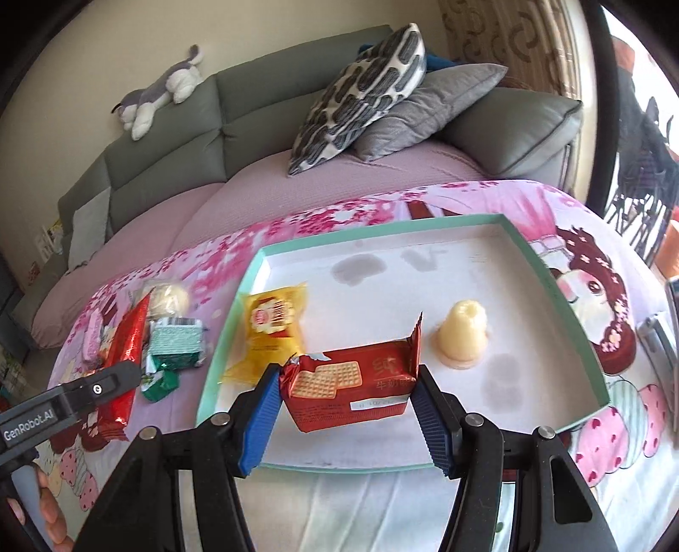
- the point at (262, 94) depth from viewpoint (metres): 0.75
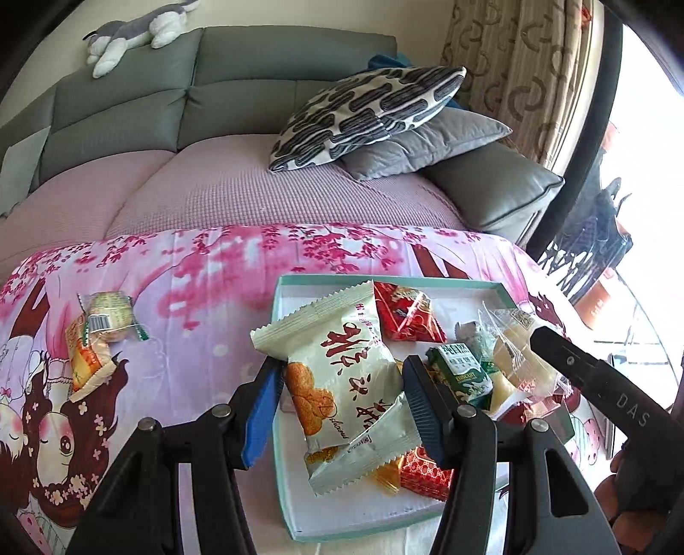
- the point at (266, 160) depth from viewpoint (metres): 0.49
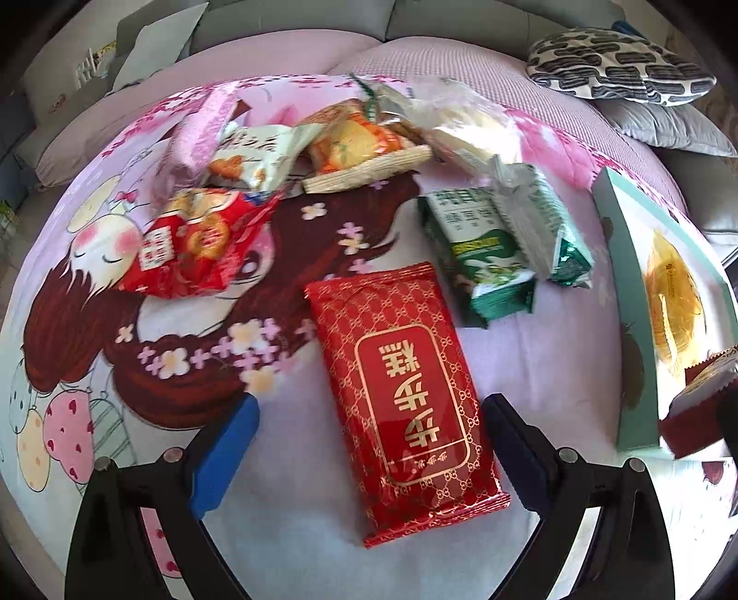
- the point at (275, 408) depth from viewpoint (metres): 0.11
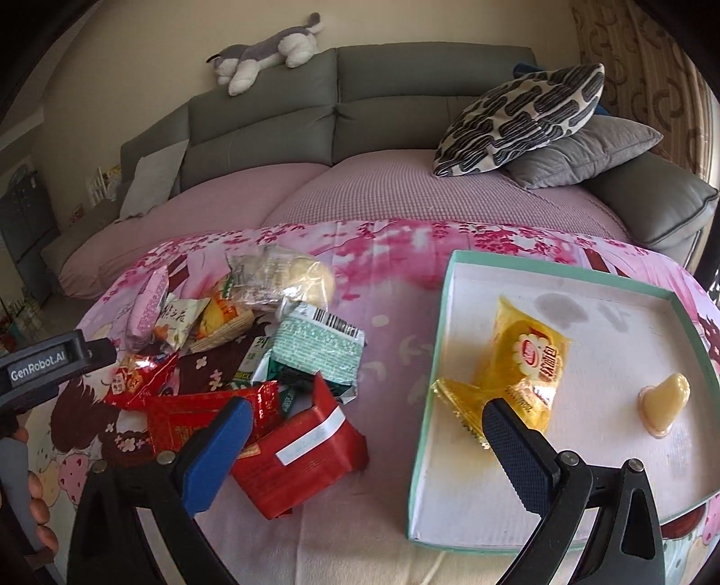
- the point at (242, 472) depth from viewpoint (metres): 0.12
